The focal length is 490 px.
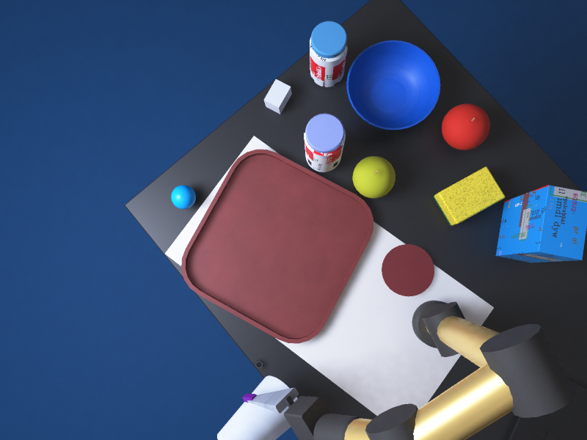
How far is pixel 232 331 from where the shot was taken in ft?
2.811

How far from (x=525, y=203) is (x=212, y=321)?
1.260 metres

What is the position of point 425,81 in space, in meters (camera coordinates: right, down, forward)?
(0.234, -0.245, 0.863)

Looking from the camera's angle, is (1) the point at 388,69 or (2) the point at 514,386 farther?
(1) the point at 388,69

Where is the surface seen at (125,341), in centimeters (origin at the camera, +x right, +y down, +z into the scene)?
(-61.1, 44.1, 177.1)

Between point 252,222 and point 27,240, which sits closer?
point 252,222

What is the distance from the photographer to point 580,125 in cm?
178.1

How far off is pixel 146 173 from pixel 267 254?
1120mm

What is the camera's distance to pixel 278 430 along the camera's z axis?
71.9cm

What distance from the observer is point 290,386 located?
84.2 cm

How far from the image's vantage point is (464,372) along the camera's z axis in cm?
83.2

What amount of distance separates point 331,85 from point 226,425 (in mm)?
595

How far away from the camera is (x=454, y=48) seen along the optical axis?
72.21 inches

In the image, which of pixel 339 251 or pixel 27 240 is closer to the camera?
pixel 339 251

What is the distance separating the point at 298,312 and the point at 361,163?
0.916 ft

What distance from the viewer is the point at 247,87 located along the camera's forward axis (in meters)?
1.854

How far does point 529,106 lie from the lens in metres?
1.797

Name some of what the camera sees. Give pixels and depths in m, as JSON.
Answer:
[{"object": "box", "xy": [544, 226], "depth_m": 0.690}, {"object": "coaster", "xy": [408, 270], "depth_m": 0.850}, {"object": "tray", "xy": [277, 246], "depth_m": 0.866}, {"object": "jar", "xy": [328, 53], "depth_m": 0.765}]
